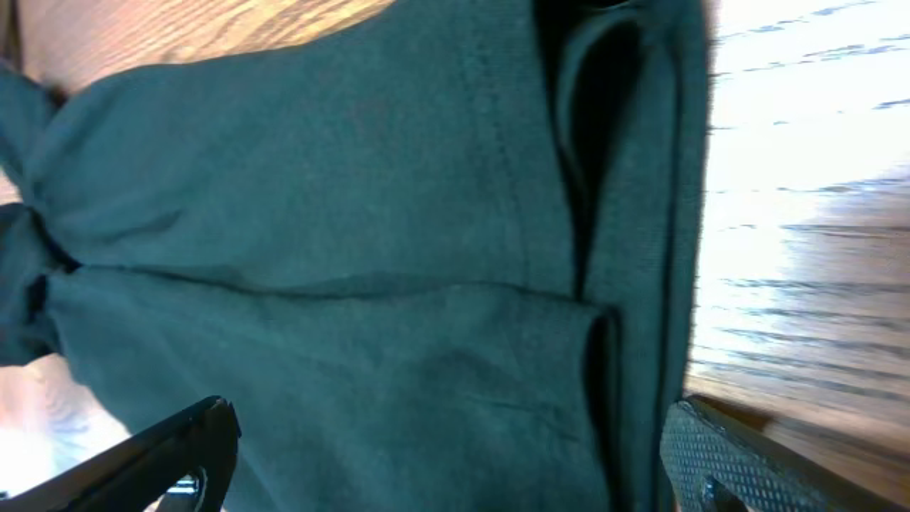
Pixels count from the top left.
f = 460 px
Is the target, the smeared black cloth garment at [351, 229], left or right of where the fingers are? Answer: Left.
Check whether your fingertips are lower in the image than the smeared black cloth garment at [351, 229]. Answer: Yes.
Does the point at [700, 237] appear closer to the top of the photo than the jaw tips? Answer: Yes.
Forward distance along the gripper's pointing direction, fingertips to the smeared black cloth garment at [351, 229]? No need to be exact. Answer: 0.07 m.
